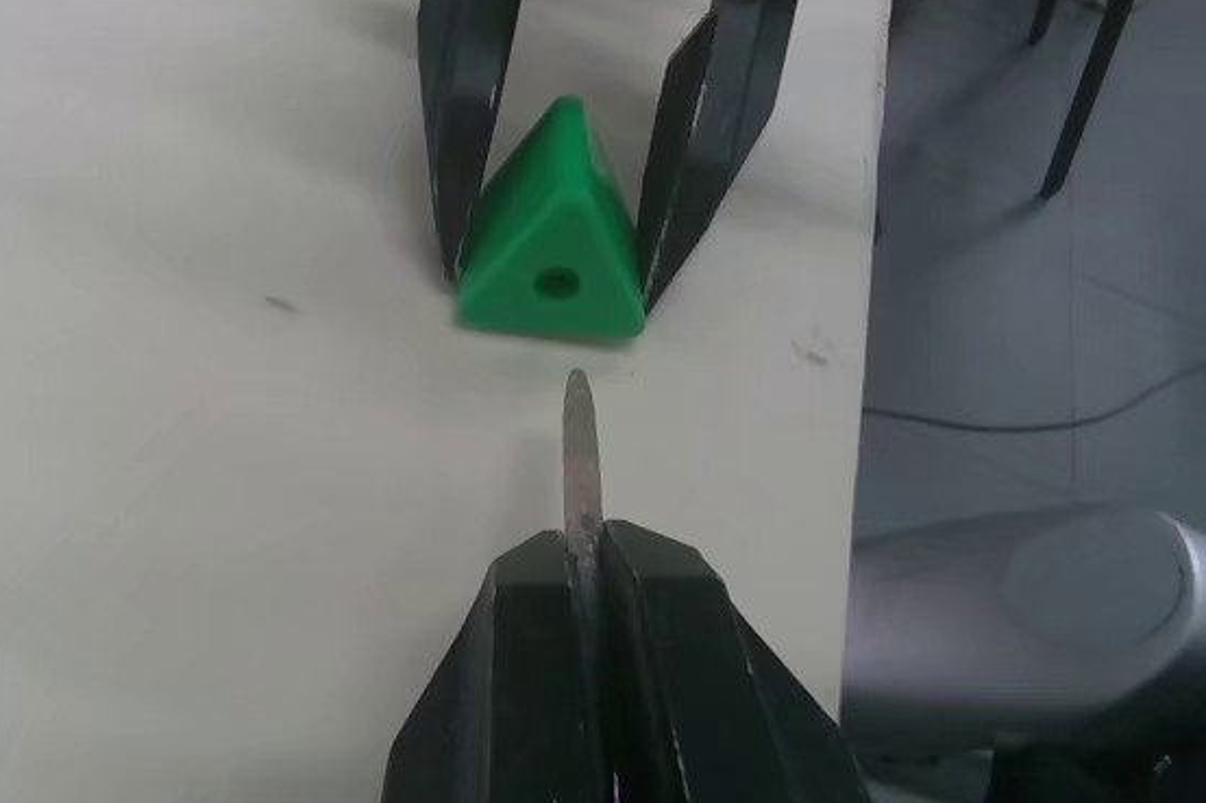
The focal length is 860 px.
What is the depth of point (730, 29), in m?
0.14
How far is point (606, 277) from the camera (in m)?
0.14
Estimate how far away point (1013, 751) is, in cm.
32.1
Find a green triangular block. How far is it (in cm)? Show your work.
Pixel: (554, 249)
Edge pixels: (548, 338), (563, 99)
Apparent size = √((563 − 548)² + (338 − 99)²) = 239 px
Physical size ≈ 4.2 cm
Distance from the camera = focal length × physical size / apparent size = 860 × 4.2 / 239 = 15.1 cm
